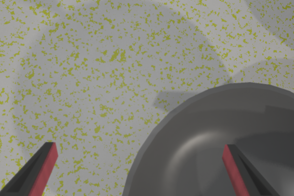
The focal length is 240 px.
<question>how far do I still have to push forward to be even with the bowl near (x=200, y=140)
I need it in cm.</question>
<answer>approx. 4.8cm</answer>
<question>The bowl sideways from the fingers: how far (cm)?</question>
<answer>right: 4.2cm</answer>
